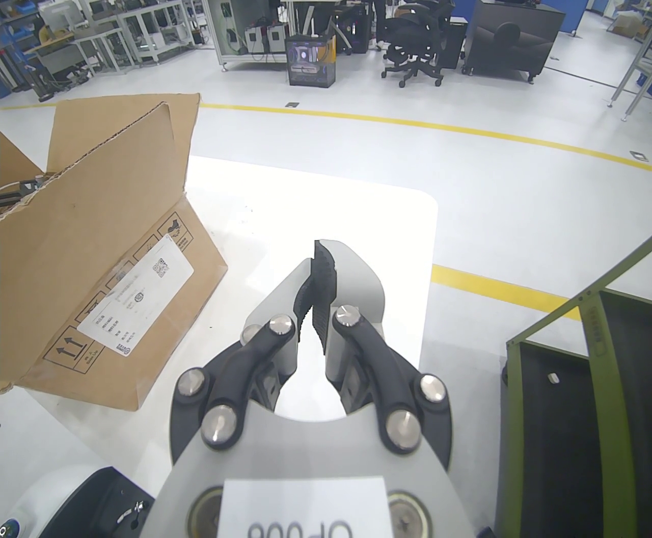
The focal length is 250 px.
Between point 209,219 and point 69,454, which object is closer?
point 69,454

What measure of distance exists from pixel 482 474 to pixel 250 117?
2.910 m

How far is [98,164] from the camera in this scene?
0.619 feet

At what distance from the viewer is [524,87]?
7.588 feet

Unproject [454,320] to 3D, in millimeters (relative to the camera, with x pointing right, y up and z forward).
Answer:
(587, -244, 1009)

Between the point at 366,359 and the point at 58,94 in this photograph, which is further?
the point at 58,94

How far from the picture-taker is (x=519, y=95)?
7.247 ft

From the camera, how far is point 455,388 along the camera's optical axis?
858 millimetres

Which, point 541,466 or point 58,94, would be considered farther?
point 58,94

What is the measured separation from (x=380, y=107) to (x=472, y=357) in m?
2.249

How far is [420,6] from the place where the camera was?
75.71 inches

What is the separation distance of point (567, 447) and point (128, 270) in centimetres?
119.3

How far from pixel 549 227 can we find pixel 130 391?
1.871 meters

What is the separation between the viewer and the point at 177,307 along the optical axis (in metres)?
0.339

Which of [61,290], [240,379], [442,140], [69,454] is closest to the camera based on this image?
[240,379]

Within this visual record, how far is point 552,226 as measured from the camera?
4.193 feet

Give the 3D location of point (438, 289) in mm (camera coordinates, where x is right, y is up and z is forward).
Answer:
(558, -120, 1094)

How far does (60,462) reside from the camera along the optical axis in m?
0.289

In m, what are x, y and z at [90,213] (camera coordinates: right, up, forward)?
(-0.190, 0.043, 0.200)

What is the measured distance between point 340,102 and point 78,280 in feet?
8.927

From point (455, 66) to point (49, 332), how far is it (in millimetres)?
3785

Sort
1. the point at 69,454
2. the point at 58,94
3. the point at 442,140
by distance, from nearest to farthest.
the point at 69,454, the point at 442,140, the point at 58,94

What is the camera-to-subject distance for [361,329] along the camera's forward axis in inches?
3.24
